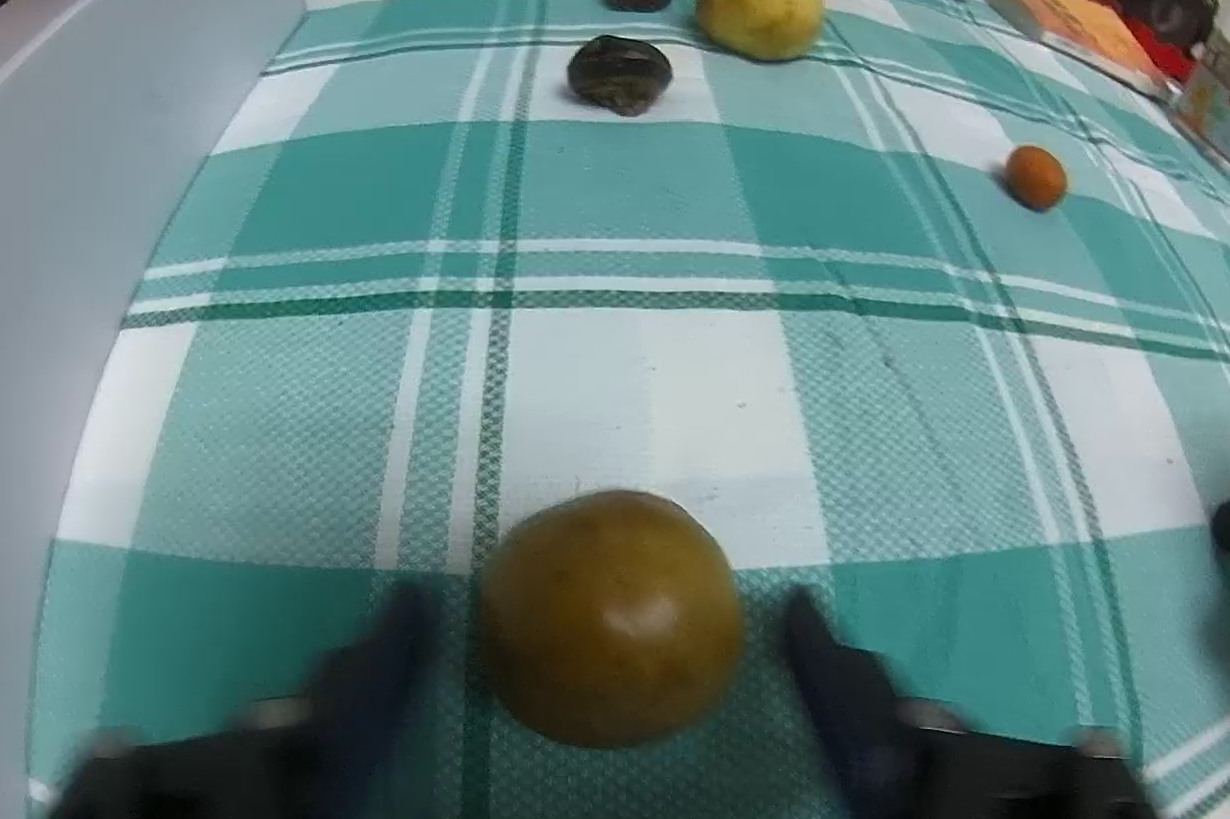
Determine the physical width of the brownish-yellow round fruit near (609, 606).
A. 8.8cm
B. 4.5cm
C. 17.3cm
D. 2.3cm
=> B
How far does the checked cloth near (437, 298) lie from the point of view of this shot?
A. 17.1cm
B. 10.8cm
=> A
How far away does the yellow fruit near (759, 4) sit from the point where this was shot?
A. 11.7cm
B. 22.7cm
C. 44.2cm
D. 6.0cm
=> B
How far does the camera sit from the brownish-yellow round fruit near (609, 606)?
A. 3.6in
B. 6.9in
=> A
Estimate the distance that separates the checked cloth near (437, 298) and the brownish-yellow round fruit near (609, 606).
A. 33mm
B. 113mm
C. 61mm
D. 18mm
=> B
